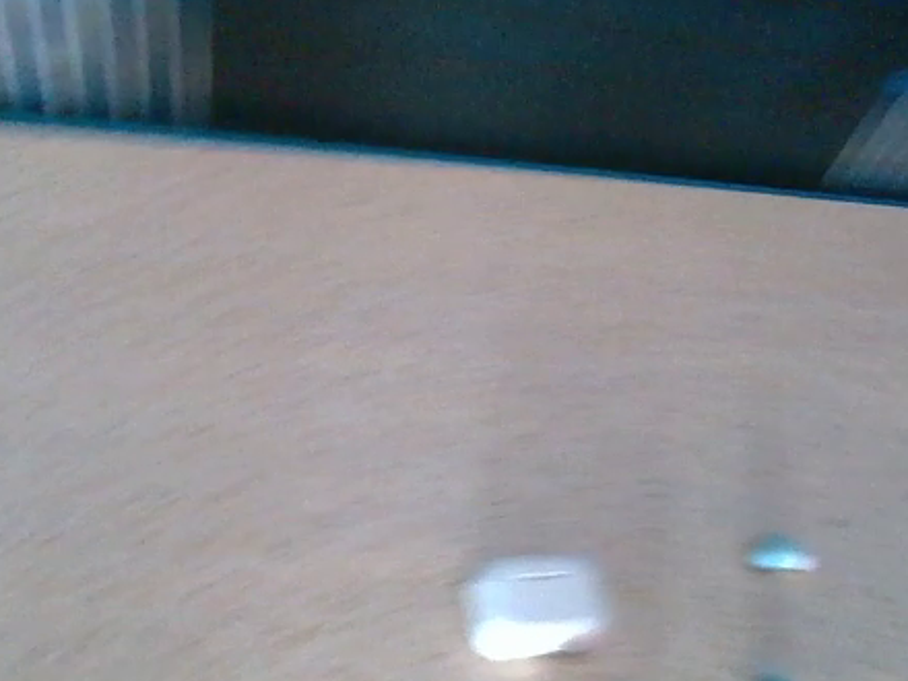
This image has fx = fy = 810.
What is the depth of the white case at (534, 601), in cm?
33.5
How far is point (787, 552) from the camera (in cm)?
39.3
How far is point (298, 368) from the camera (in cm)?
40.7
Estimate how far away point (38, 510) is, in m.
0.331
